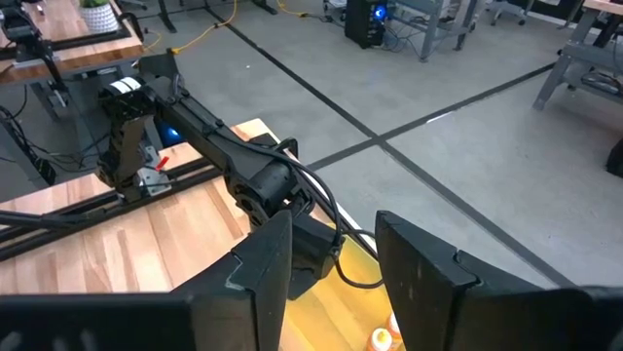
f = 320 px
how far apart pixel 325,267 and pixel 620,253
[A] 2.04 m
[B] 1.44 m
Answer:
A
What's the camera depth reading for pixel 325,267?
[A] 0.40 m
[B] 0.64 m
Answer:
A
Could you estimate how far pixel 421,97 is from the camera?
[A] 2.81 m
[B] 5.47 m
Answer:
A
the depth at pixel 336,26?
[A] 1.78 m
[B] 4.13 m
[C] 2.71 m
Answer:
B
